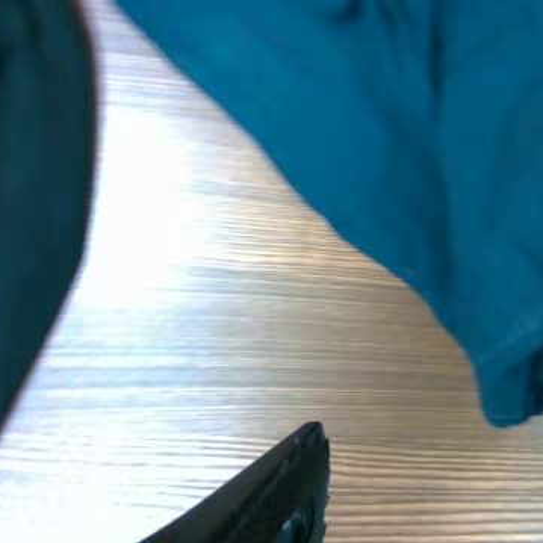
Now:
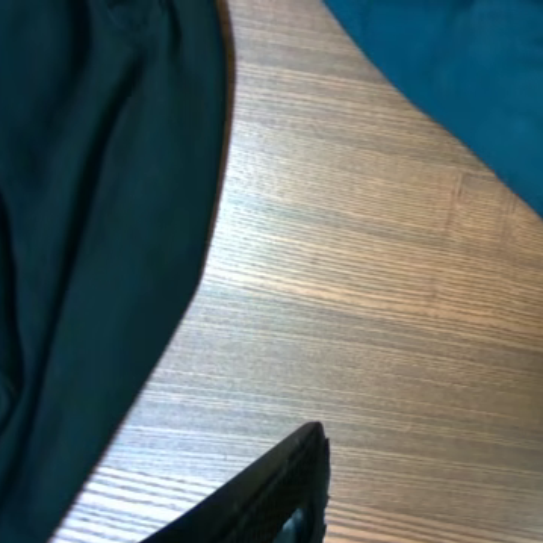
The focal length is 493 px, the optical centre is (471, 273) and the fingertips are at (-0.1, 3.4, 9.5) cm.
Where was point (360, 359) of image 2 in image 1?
[247, 308]
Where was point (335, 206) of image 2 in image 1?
[209, 176]
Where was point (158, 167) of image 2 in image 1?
[29, 151]
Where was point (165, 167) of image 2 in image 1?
[37, 151]
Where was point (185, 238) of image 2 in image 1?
[64, 215]
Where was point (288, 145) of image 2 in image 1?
[160, 125]
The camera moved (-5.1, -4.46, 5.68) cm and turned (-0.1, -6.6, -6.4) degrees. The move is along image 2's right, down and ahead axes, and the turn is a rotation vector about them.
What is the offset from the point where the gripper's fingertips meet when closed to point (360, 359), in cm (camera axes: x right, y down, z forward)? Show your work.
Same point in image 1: (247, 308)
Lens distortion: small
With the camera's turn undone = (247, 308) rotated by (0.1, 6.6, 6.4) degrees = (310, 285)
Shift in y = 285 − 359 = -74 px
Pixels from centre = 285 − 273 = 12 px
Depth = (focal length × move down − pixels from centre × move ahead) / shift = (493 × (-4.46) − 12 × 5.68) / (-74) = (-2198.78 − 68.16) / (-74) = -2266.94 / (-74) = 30.6 cm
Right of the camera = (x − centre x) × depth / focal length = (360 − 471) × 30.6 / 493 = -6.9 cm
Down from the camera = (y − centre y) × depth / focal length = (359 − 273) × 30.6 / 493 = 5.3 cm
Offset = (right, down, depth) − fingertips = (-6.9, 5.3, 30.6) − (-0.1, 3.4, 9.5) = (-6.8, 1.9, 21.1) cm
Between the fingers? no
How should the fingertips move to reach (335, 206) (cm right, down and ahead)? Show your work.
Same point in image 1: (209, 176)
Lens distortion: small
With the camera's turn undone = (209, 176) rotated by (0.1, 6.6, 6.4) degrees = (289, 156)
Shift in y = 156 − 206 = -50 px
Pixels from centre = 156 − 273 = -117 px
Depth = (focal length × move down − pixels from centre × move ahead) / shift = (493 × (-4.46) − (-117) × 5.68) / (-50) = (-2198.78 − (-664.56)) / (-50) = -1534.22 / (-50) = 30.7 cm
Right of the camera = (x − centre x) × depth / focal length = (335 − 471) × 30.7 / 493 = -8.5 cm
Down from the camera = (y − centre y) × depth / focal length = (206 − 273) × 30.7 / 493 = -4.2 cm
Offset = (right, down, depth) − fingertips = (-8.5, -4.2, 30.7) − (-0.1, 3.4, 9.5) = (-8.4, -7.6, 21.2) cm
Between the fingers? no
